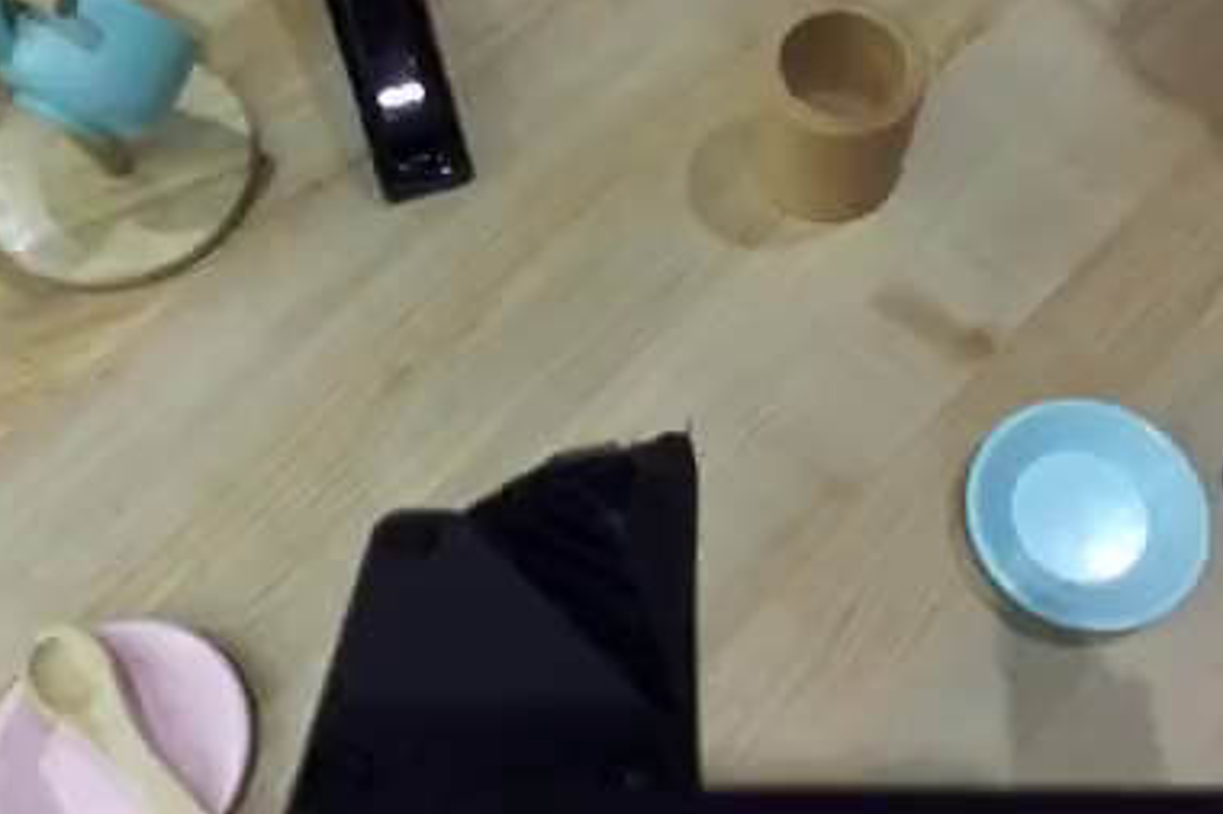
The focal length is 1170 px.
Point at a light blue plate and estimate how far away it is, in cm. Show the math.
Position in the image: (1089, 513)
Opposite edges: (963, 518), (1208, 518)
Size in pixels = 1208 - 963 = 245 px
Real size ≈ 8.1 cm
Distance from the camera = focal length * real size / size in pixels = 1170 * 8.1 / 245 = 38.7 cm
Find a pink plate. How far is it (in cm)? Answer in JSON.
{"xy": [30, 796], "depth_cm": 34.9}
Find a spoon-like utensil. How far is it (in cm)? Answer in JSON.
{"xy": [130, 754], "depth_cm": 34.4}
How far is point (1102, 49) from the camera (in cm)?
47.3
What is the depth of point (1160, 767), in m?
0.364
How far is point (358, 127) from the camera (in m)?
0.454
